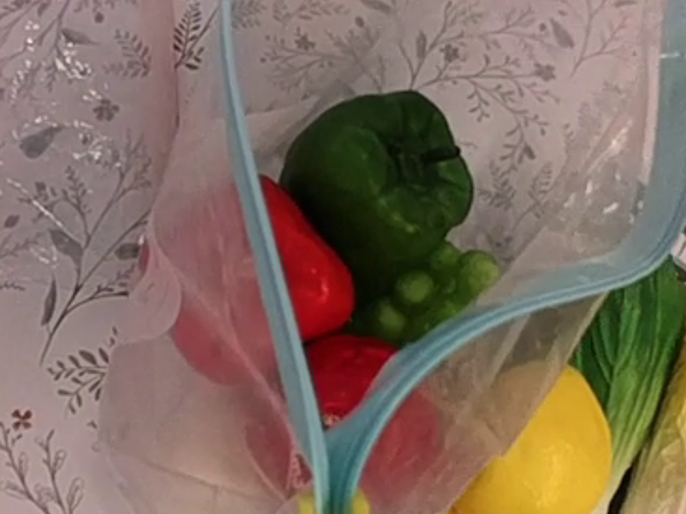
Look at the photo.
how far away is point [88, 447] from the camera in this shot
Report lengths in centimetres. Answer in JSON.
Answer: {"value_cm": 30.0}
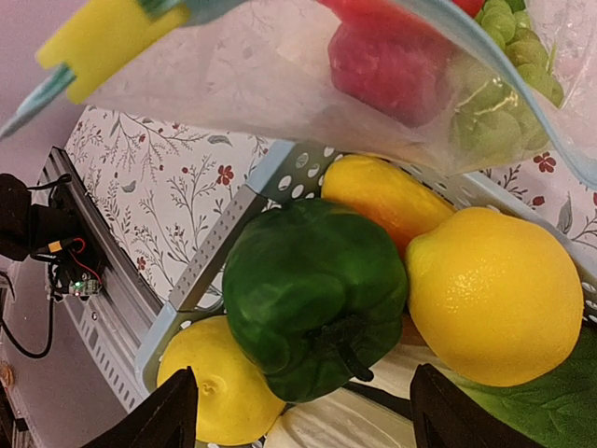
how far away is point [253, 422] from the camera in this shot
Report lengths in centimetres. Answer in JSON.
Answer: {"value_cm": 13.3}
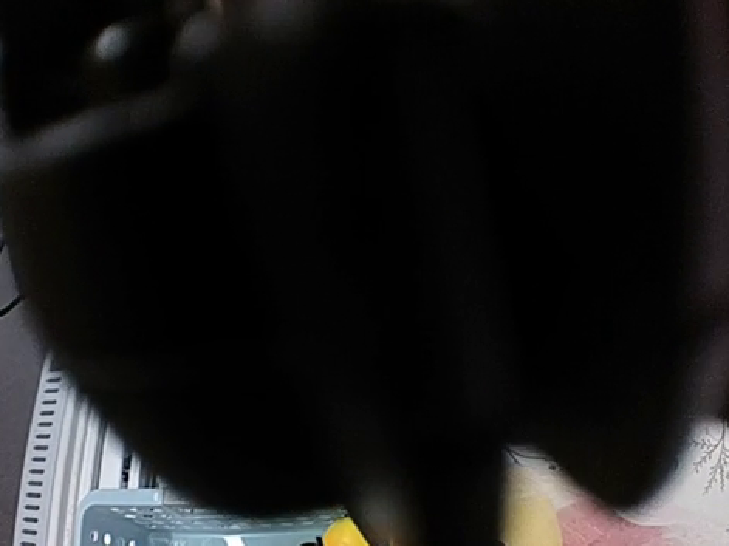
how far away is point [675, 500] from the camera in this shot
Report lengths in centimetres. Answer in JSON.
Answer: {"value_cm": 31.5}
